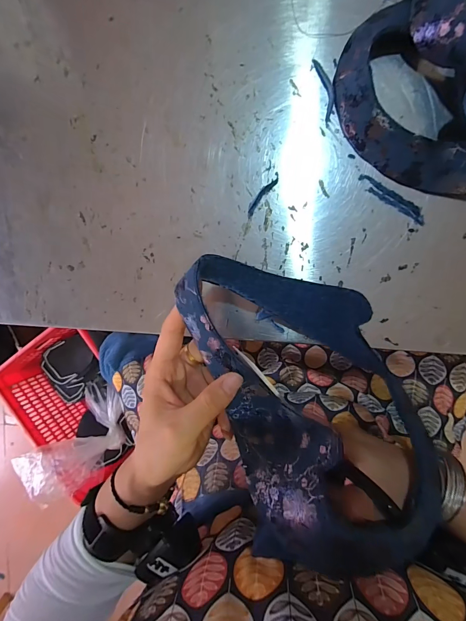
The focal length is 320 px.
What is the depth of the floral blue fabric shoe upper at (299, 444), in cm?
23.5
